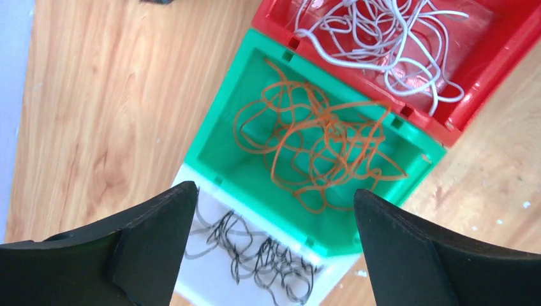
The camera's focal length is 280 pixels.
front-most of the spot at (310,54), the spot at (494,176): spot at (310,54)
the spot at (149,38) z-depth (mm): 299
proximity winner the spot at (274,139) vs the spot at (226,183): spot at (226,183)
